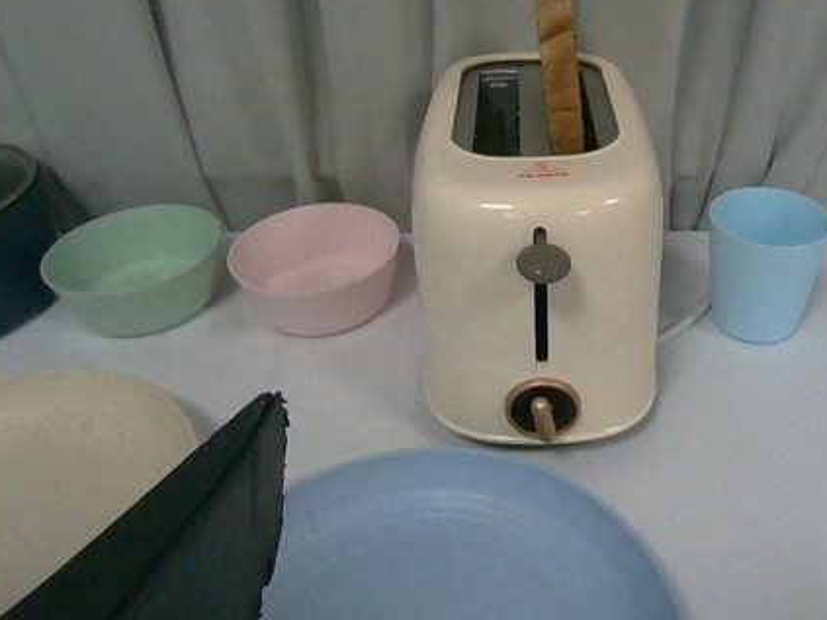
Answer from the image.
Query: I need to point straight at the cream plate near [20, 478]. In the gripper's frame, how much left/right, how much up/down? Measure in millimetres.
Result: It's 272 millimetres left and 257 millimetres down.
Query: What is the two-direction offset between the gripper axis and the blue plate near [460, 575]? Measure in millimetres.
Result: The gripper should go 31 millimetres left and 251 millimetres down.
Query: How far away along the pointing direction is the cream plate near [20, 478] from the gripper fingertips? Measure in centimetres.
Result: 21.3 centimetres ahead.
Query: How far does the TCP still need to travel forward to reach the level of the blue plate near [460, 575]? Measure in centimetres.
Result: Approximately 15.3 centimetres.
